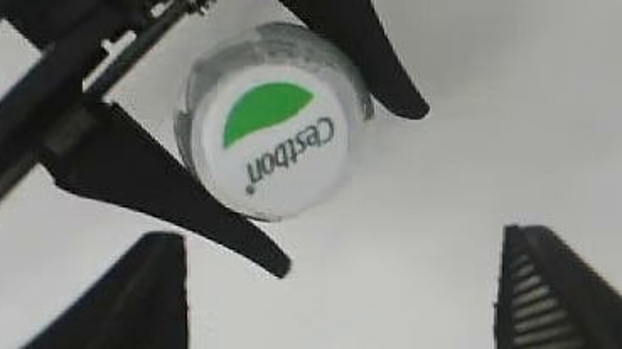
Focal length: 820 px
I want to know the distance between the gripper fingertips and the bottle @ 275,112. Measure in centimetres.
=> approximately 5.6 cm
